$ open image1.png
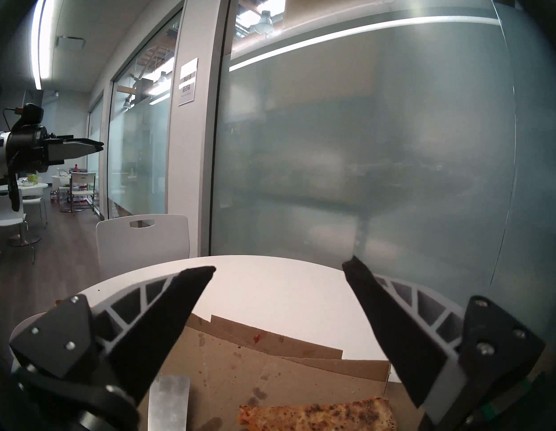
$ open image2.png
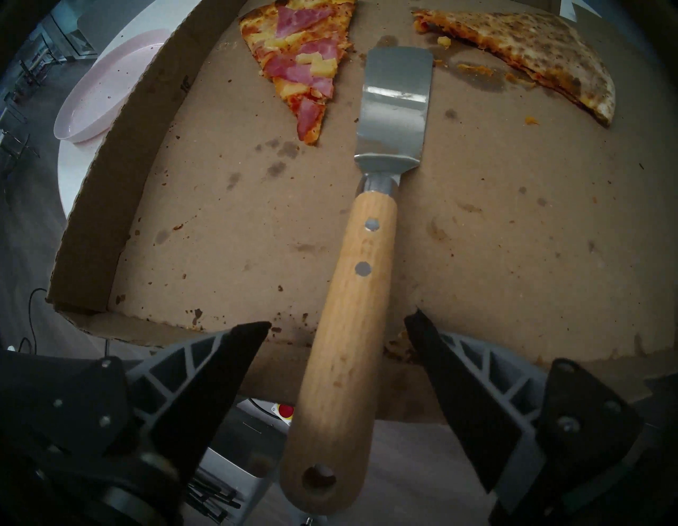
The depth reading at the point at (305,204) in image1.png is 93.9 cm.
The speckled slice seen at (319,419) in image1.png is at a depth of 23.6 cm.
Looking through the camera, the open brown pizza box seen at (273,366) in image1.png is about 33.5 cm away.
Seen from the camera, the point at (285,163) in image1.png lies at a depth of 99.0 cm.
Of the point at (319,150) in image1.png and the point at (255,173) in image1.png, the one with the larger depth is the point at (255,173) in image1.png.
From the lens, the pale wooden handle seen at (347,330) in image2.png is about 9.5 cm away.
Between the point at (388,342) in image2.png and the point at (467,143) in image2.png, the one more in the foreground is the point at (388,342) in image2.png.
